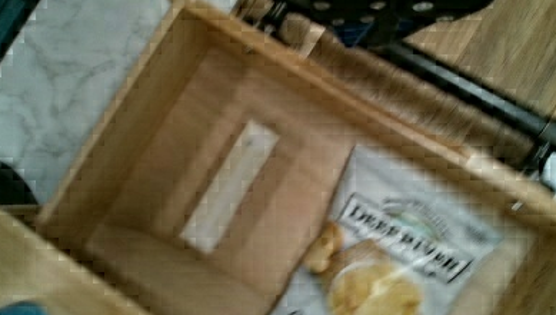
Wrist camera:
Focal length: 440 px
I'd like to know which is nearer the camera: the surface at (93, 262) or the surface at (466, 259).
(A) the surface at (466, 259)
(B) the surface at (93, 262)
A

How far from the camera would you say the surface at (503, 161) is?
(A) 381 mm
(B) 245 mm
A

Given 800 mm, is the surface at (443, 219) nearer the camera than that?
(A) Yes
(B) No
A

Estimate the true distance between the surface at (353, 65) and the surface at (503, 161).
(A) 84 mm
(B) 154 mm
B

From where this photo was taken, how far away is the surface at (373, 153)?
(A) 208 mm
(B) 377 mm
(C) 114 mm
B

